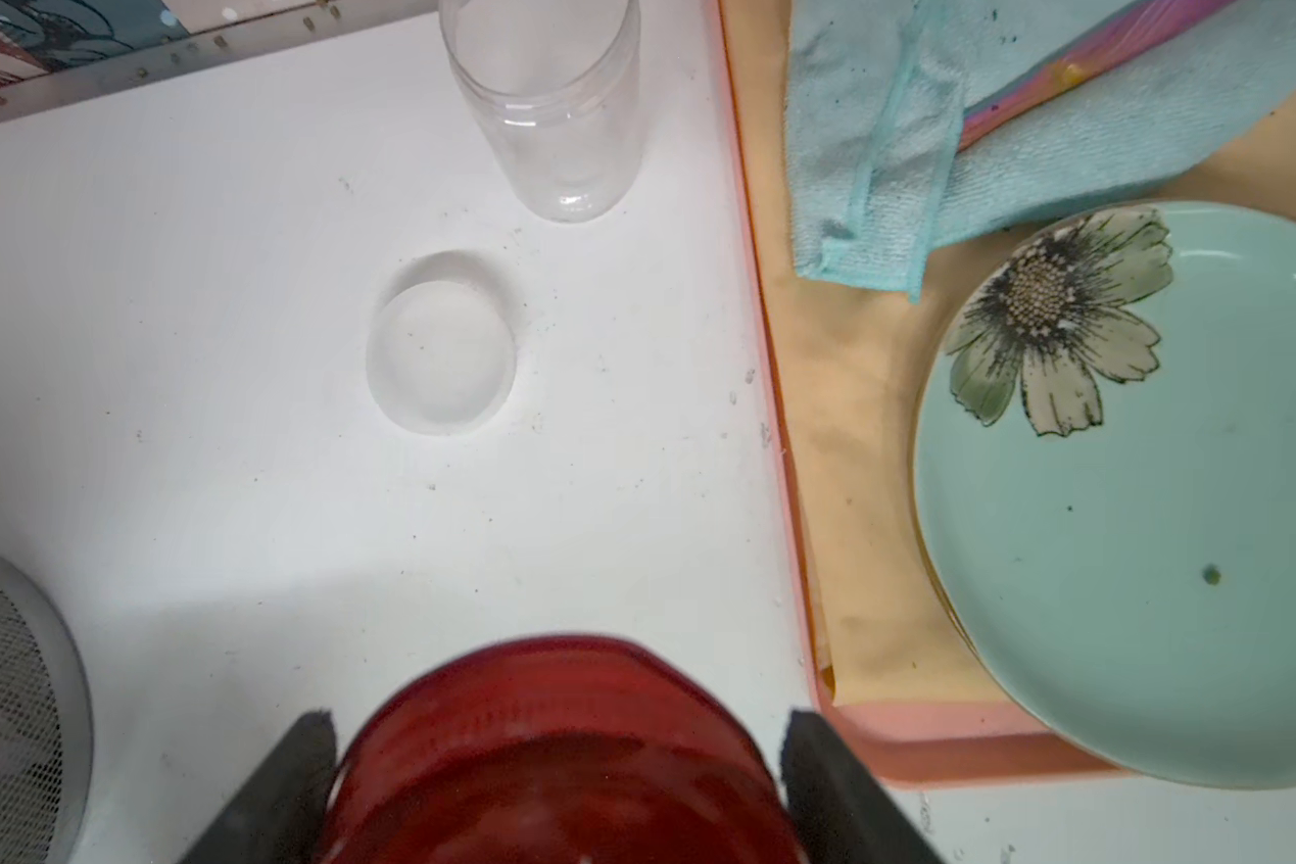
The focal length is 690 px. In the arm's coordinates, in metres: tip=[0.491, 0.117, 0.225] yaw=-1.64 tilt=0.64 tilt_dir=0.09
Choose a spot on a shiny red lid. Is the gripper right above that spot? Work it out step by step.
Shiny red lid: at (557, 863)
Going straight down, the gripper lands at: (558, 747)
Gap right in the image ≈ 0.002 m
Gap up in the image ≈ -0.003 m
Image right, in the arm's axes = (cos(yaw), sin(yaw)) = (cos(-1.64), sin(-1.64)) = (-0.069, -0.998)
Image up, in the arm's axes = (-sin(yaw), cos(yaw)) = (0.998, -0.069)
Move = gap right × image right + gap up × image up = 0.002 × (-0.069, -0.998) + (-0.003) × (0.998, -0.069) = (-0.003, -0.002) m
Target = tip + move = (0.491, 0.117) + (-0.003, -0.002) = (0.488, 0.115) m
Distance to move = √((-0.003)² + (-0.002)²) = 0.004 m
Lined up (within 0.02 m)? 0.004 < 0.02, so yes
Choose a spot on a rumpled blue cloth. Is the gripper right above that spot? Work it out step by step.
Rumpled blue cloth: at (1055, 27)
Going straight down, the gripper lands at: (558, 747)
Gap right in the image ≈ 0.189 m
Gap up in the image ≈ 0.214 m
Image right, in the arm's axes = (cos(yaw), sin(yaw)) = (cos(-1.64), sin(-1.64)) = (-0.069, -0.998)
Image up, in the arm's axes = (-sin(yaw), cos(yaw)) = (0.998, -0.069)
Move = gap right × image right + gap up × image up = 0.189 × (-0.069, -0.998) + 0.214 × (0.998, -0.069) = (0.201, -0.203) m
Target = tip + move = (0.491, 0.117) + (0.201, -0.203) = (0.692, -0.086) m
Distance to move = √(0.201² + (-0.203)²) = 0.286 m
Lined up (within 0.02 m)? 0.286 ≥ 0.02, so no
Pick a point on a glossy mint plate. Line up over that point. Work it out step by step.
Glossy mint plate: at (1215, 491)
Going straight down, the gripper lands at: (558, 747)
Gap right in the image ≈ 0.229 m
Gap up in the image ≈ 0.032 m
Image right, in the arm's axes = (cos(yaw), sin(yaw)) = (cos(-1.64), sin(-1.64)) = (-0.069, -0.998)
Image up, in the arm's axes = (-sin(yaw), cos(yaw)) = (0.998, -0.069)
Move = gap right × image right + gap up × image up = 0.229 × (-0.069, -0.998) + 0.032 × (0.998, -0.069) = (0.016, -0.231) m
Target = tip + move = (0.491, 0.117) + (0.016, -0.231) = (0.507, -0.114) m
Distance to move = √(0.016² + (-0.231)²) = 0.232 m
Lined up already (within 0.02 m)? 0.232 ≥ 0.02, so no
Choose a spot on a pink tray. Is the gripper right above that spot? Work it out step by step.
Pink tray: at (759, 343)
Going straight down, the gripper lands at: (558, 747)
Gap right in the image ≈ 0.061 m
Gap up in the image ≈ 0.088 m
Image right, in the arm's axes = (cos(yaw), sin(yaw)) = (cos(-1.64), sin(-1.64)) = (-0.069, -0.998)
Image up, in the arm's axes = (-sin(yaw), cos(yaw)) = (0.998, -0.069)
Move = gap right × image right + gap up × image up = 0.061 × (-0.069, -0.998) + 0.088 × (0.998, -0.069) = (0.084, -0.067) m
Target = tip + move = (0.491, 0.117) + (0.084, -0.067) = (0.575, 0.050) m
Distance to move = √(0.084² + (-0.067)²) = 0.107 m
Lined up (within 0.02 m)? 0.107 ≥ 0.02, so no
